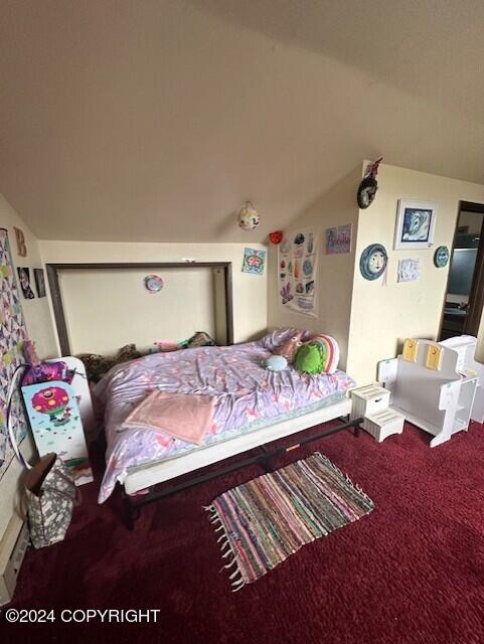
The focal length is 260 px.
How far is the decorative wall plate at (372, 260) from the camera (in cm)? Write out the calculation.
Edges: (373, 243), (373, 280)
Physical size ≈ 30.5 cm
Apparent size = 280 − 243 = 37 px
Distance = focal length × physical size ÷ apparent size = 260 × 30.5 ÷ 37 = 214.3 cm
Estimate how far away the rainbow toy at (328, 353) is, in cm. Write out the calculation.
Edges: (319, 334), (334, 373)
Physical size ≈ 35.5 cm
Apparent size = √((334 − 319)² + (373 − 334)²) = 42 px
Distance = focal length × physical size ÷ apparent size = 260 × 35.5 ÷ 42 = 219.8 cm
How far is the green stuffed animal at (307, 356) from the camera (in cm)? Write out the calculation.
Edges: (310, 341), (310, 375)
Physical size ≈ 28.1 cm
Apparent size = 375 − 341 = 34 px
Distance = focal length × physical size ÷ apparent size = 260 × 28.1 ÷ 34 = 214.9 cm
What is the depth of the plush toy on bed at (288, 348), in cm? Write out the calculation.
Edges: (300, 332), (285, 359)
Physical size ≈ 30.1 cm
Apparent size = √((300 − 285)² + (359 − 332)²) = 31 px
Distance = focal length × physical size ÷ apparent size = 260 × 30.1 ÷ 31 = 252.5 cm
